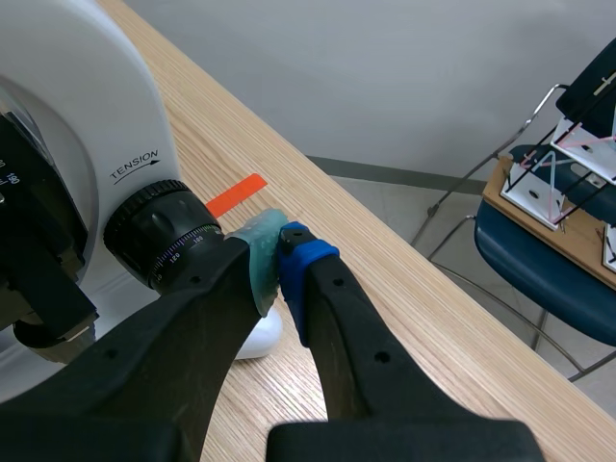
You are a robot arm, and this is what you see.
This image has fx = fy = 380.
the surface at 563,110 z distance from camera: 938 millimetres.
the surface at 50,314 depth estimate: 124 millimetres.
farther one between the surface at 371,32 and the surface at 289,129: The surface at 289,129.
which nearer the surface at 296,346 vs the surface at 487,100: The surface at 296,346.
